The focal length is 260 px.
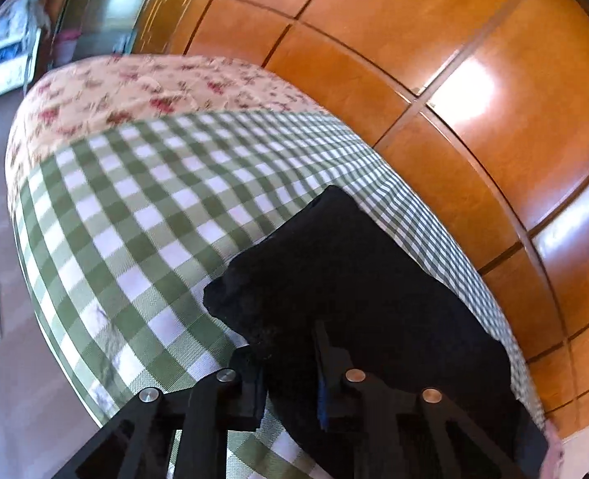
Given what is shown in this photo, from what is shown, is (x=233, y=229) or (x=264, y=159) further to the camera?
(x=264, y=159)

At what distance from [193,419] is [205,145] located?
0.645 ft

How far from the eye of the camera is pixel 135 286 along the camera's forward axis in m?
0.10

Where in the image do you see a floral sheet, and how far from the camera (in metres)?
(151, 88), 0.213 metres

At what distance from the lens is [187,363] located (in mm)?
99

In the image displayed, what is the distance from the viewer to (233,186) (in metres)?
0.18

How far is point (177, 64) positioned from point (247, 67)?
7.04 inches

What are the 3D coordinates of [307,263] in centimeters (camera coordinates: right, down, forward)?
(0.8, 1.5, 15.7)

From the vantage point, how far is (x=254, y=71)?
0.43 metres

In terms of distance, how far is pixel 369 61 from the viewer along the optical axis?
451 mm

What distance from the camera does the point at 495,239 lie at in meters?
0.45

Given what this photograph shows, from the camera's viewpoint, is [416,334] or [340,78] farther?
[340,78]

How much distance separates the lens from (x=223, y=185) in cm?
17.6

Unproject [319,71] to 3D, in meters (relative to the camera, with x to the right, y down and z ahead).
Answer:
(0.062, -0.406, 0.515)

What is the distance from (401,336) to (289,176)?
0.557 ft

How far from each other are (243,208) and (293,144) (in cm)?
15.5

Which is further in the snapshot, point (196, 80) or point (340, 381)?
point (196, 80)

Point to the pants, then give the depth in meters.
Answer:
[358, 279], 0.174 meters

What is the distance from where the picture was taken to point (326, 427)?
0.06 meters
